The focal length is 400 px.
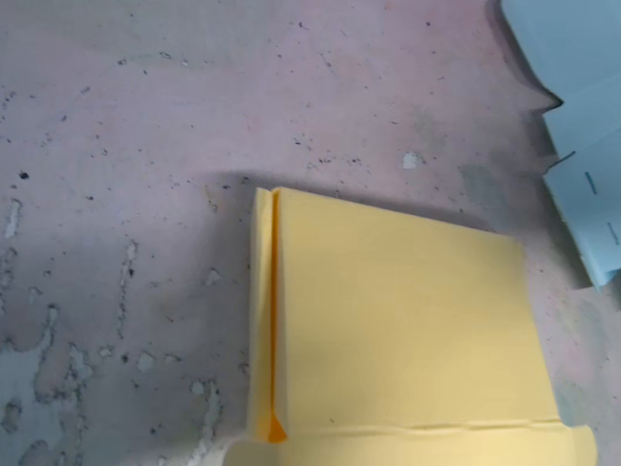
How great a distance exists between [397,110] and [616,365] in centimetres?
25.9

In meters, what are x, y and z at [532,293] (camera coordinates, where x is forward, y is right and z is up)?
(0.276, 0.166, -0.042)

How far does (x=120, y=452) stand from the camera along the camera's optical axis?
17.3 cm

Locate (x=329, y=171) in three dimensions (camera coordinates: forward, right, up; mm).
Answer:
(250, 13, 32)

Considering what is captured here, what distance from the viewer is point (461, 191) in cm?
28.1

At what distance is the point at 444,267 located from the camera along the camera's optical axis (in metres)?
0.20

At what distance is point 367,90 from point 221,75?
92 mm

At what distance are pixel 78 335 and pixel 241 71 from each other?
6.14 inches

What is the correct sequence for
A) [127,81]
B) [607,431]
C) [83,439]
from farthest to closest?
[607,431] → [127,81] → [83,439]

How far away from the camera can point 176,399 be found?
0.611ft

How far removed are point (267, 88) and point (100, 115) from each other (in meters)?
0.09

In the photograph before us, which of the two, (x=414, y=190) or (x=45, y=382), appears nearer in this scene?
(x=45, y=382)

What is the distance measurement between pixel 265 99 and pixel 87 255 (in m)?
0.12

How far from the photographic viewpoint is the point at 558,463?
0.16 metres

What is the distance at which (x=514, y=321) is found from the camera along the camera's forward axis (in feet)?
0.64

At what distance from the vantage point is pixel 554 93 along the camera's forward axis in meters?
0.34

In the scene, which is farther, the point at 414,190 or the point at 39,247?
the point at 414,190

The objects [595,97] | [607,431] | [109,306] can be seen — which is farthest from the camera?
[595,97]

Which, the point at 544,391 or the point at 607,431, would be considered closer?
the point at 544,391

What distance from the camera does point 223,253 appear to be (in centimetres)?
21.5

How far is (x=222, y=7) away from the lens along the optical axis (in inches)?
10.22

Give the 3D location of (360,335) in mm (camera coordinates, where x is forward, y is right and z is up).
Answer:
(161, 21, -41)

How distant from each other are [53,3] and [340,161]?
0.499 ft
